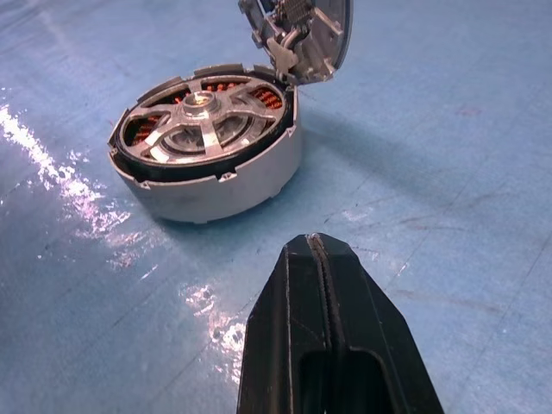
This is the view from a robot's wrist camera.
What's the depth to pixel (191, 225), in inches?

6.7

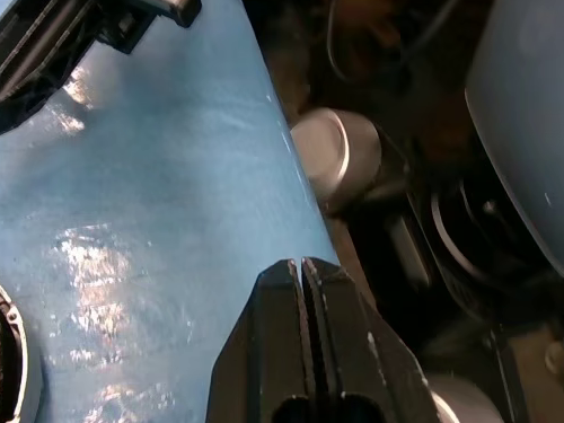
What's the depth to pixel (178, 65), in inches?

10.0

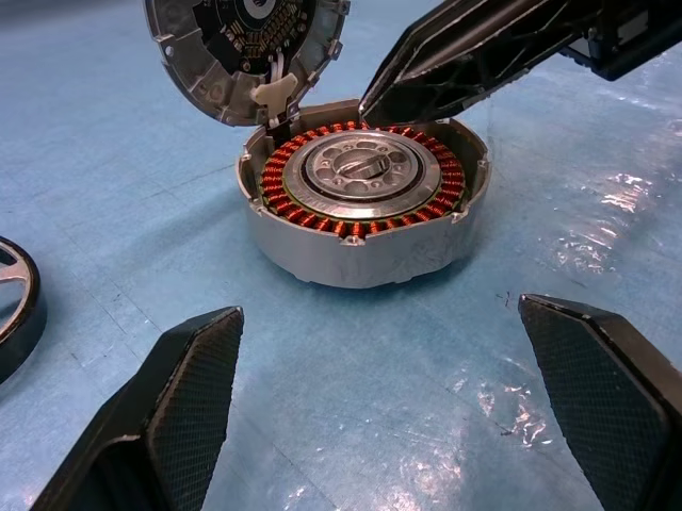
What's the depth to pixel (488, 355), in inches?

5.6

